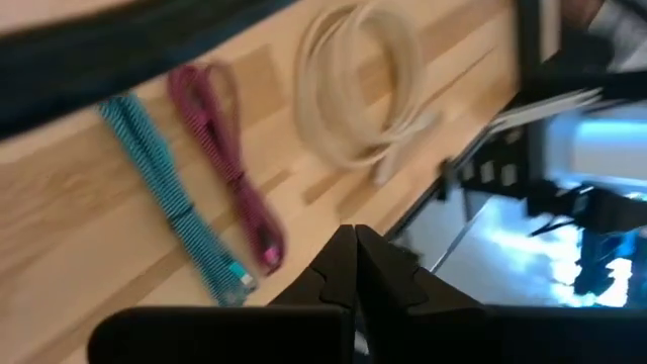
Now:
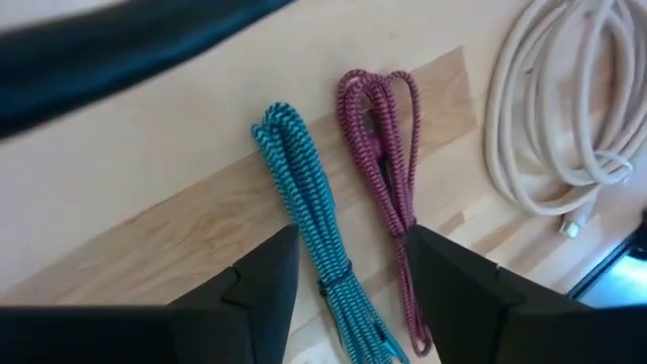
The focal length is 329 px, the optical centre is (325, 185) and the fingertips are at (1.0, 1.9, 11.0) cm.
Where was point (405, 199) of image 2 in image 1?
[234, 153]
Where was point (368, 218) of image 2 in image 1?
[207, 171]
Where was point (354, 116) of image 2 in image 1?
[181, 94]
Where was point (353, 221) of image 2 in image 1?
[194, 174]
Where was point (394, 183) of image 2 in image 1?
[222, 142]
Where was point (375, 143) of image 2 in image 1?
[201, 113]
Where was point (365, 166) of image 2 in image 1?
[193, 130]
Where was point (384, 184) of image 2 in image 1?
[213, 143]
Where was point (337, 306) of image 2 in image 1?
[182, 236]
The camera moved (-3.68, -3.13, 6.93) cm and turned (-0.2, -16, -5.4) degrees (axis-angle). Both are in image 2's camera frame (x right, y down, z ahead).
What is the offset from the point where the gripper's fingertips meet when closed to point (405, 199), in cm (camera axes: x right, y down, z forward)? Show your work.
In image 1: (234, 153)
Lens distortion: small
With the camera's turn undone = (234, 153) rotated by (0.2, 16, 5.4) degrees = (331, 149)
Disparity in x = 331 − 405 = -74 px
Pixels from centre = 331 − 325 = 6 px
Depth = (focal length × move right − pixels from centre × move ahead) ÷ disparity = (329 × (-3.68) − 6 × 6.93) ÷ (-74) = (-1210.72 − 41.58) ÷ (-74) = -1252.3 ÷ (-74) = 16.9 cm
Right of the camera = (x − centre x) × depth ÷ focal length = (405 − 325) × 16.9 ÷ 329 = 4.1 cm
Down from the camera = (y − centre y) × depth ÷ focal length = (199 − 185) × 16.9 ÷ 329 = 0.7 cm
Offset = (right, down, depth) − fingertips = (4.1, 0.7, 16.9) − (1.0, 1.9, 11.0) = (3.1, -1.2, 5.9) cm
Between the fingers? no
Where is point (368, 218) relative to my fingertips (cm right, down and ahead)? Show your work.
In image 1: (207, 171)
Lens distortion: small
With the camera's turn undone = (207, 171) rotated by (0.2, 16, 5.4) degrees = (305, 164)
Disparity in x = 305 − 368 = -63 px
Pixels from centre = 305 − 325 = -20 px
Depth = (focal length × move right − pixels from centre × move ahead) ÷ disparity = (329 × (-3.68) − (-20) × 6.93) ÷ (-63) = (-1210.72 − (-138.6)) ÷ (-63) = -1072.12 ÷ (-63) = 17.0 cm
Right of the camera = (x − centre x) × depth ÷ focal length = (368 − 325) × 17.0 ÷ 329 = 2.2 cm
Down from the camera = (y − centre y) × depth ÷ focal length = (218 − 185) × 17.0 ÷ 329 = 1.7 cm
Offset = (right, down, depth) − fingertips = (2.2, 1.7, 17.0) − (1.0, 1.9, 11.0) = (1.2, -0.2, 6.0) cm
Between the fingers? no
